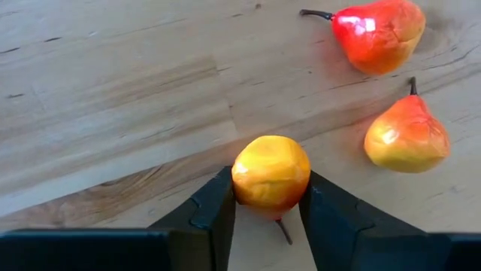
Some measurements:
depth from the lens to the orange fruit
8.4 centimetres
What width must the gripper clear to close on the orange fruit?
2.7 centimetres
